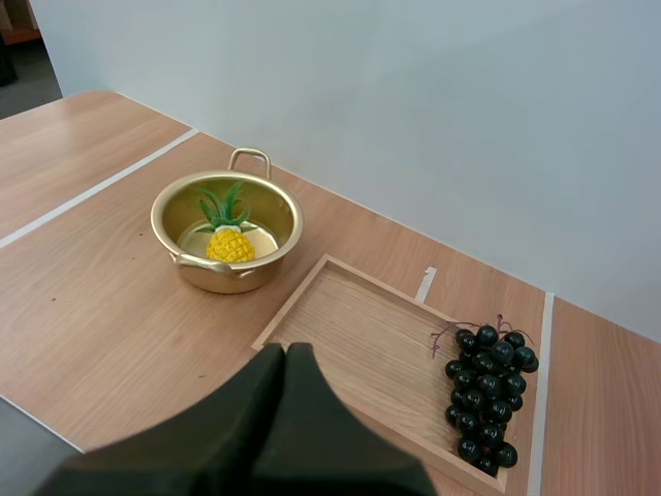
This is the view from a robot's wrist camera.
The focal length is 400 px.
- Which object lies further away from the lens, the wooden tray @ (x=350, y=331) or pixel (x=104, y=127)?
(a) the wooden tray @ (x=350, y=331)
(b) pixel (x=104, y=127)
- b
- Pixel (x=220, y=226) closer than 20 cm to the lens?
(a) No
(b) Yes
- a
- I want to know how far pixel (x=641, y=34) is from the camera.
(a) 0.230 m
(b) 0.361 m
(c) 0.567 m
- b
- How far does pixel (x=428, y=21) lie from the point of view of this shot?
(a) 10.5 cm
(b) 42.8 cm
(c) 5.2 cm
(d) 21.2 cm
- b
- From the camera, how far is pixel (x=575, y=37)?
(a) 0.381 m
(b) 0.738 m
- a
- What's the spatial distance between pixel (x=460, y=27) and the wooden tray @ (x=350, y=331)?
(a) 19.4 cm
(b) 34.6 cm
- b
